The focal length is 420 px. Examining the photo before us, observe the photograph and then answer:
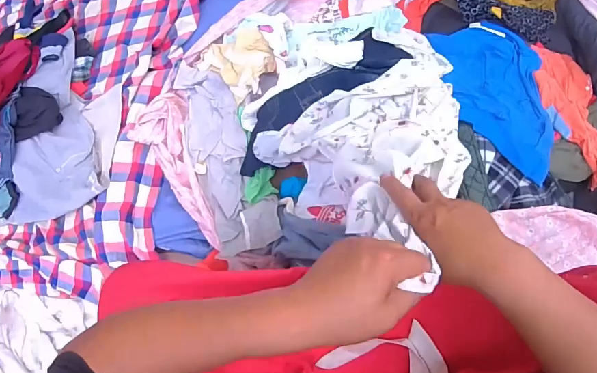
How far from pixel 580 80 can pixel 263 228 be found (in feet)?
2.431

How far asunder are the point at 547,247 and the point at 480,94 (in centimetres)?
31.4

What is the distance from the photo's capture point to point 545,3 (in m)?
0.794

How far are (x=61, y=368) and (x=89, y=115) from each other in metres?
0.964

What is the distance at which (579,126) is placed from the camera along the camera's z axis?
66.7 centimetres

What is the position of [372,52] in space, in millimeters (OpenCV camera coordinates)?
(143, -270, 801)

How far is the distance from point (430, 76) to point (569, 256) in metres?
0.401

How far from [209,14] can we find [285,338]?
105.2cm

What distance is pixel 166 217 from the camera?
0.991m

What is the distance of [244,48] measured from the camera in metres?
0.950

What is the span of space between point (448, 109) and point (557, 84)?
0.295 meters

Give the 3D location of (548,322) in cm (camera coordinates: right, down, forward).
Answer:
(21.6, 11.2, 30.1)

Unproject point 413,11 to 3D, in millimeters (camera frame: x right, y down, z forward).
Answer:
(255, -411, 883)

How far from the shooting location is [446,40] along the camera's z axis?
0.834 m

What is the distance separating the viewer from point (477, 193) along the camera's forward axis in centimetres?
66.2

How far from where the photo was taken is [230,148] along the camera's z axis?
95.3cm

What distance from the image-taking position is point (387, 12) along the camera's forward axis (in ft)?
3.059

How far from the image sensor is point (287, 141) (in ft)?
2.507
